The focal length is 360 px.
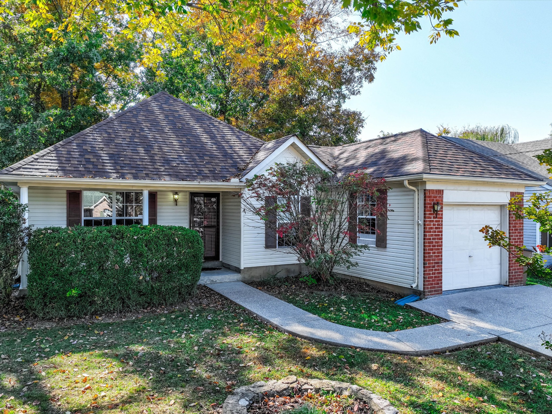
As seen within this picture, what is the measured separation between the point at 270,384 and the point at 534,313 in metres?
6.37

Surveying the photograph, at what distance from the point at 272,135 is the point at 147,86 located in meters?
7.35

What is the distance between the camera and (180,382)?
14.0 feet

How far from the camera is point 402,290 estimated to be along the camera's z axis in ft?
29.1

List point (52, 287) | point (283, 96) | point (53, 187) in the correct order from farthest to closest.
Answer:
point (283, 96), point (53, 187), point (52, 287)

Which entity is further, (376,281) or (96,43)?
(96,43)

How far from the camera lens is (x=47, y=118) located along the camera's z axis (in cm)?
1403

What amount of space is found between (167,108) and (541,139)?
63.9ft

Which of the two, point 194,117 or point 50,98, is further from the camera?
point 50,98

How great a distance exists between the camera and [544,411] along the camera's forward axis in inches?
152

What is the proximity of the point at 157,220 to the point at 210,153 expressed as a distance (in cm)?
268

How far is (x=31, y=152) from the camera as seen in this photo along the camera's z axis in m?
14.6

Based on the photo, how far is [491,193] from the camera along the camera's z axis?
9.36 m

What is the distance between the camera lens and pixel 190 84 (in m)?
16.8

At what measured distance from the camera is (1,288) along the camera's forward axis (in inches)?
274

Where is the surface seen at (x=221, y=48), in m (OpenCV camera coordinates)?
(-3.33, -9.72, 22.03)

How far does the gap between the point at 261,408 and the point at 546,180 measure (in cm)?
1256

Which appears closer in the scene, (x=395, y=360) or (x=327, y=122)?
(x=395, y=360)

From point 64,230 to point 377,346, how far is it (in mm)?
6038

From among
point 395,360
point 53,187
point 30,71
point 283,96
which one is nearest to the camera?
point 395,360

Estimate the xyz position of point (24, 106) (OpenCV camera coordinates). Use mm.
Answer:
(-10042, -3996, 14328)

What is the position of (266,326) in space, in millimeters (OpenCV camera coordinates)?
(-163, 2160, 6488)

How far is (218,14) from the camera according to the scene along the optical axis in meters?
7.90
